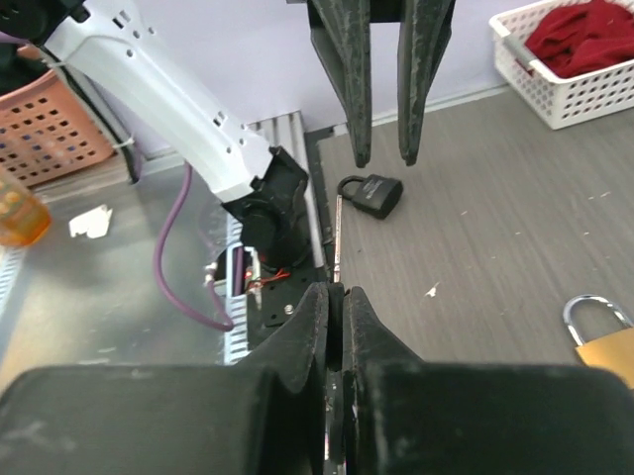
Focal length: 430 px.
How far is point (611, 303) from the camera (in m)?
0.42
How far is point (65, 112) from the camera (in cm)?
68.3
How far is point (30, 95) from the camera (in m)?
0.65
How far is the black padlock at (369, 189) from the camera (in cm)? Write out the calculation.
True span ≈ 5.3 cm
Edge pixels: (360, 209), (377, 175)
Apparent span = sqrt((377 - 360)^2 + (209 - 175)^2) = 38 px
Depth = focal length * true span / apparent span = 430 * 5.3 / 38 = 60.0 cm
